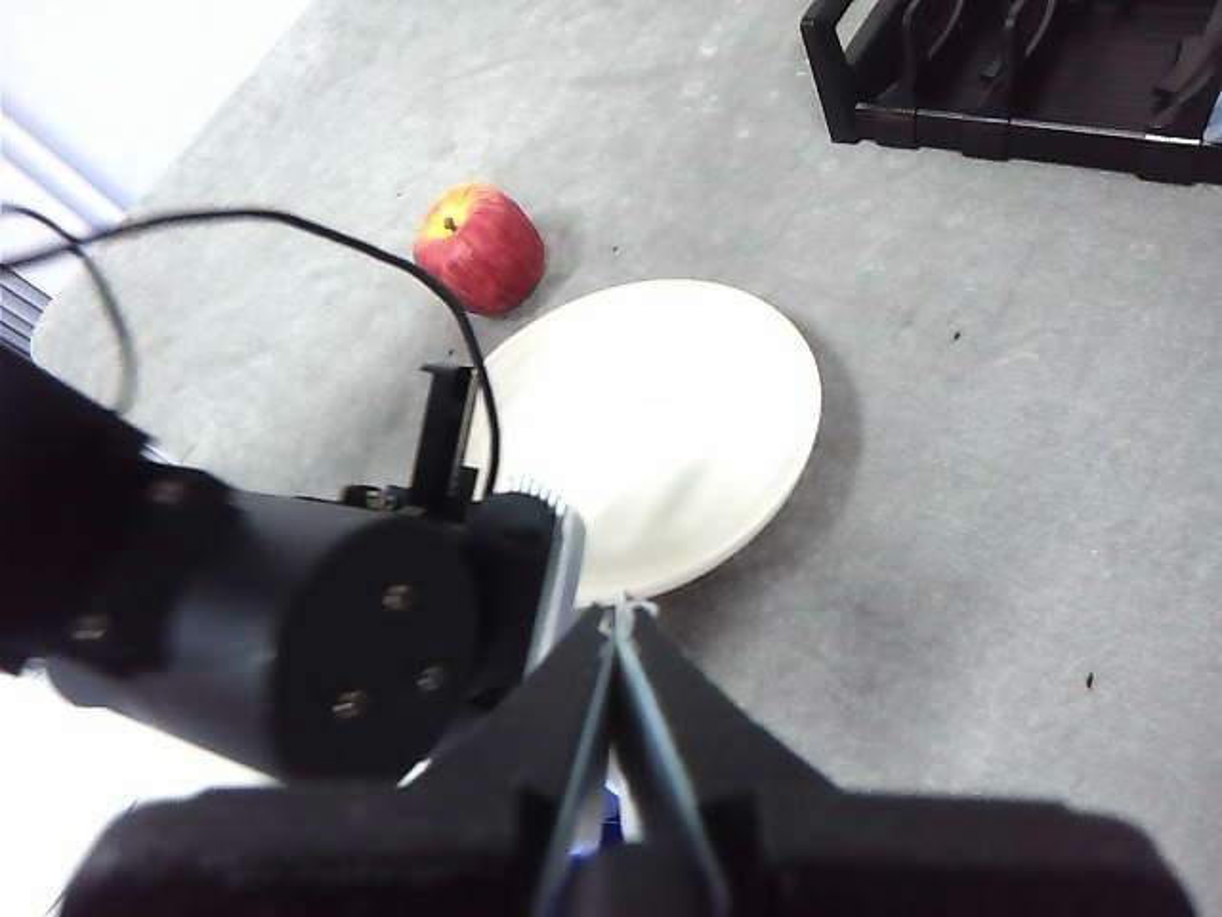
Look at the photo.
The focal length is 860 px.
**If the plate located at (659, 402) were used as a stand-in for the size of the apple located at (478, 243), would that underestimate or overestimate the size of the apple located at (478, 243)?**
Overestimate

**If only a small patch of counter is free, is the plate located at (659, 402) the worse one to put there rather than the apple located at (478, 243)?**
Yes

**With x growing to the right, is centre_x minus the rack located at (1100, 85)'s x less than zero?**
Yes

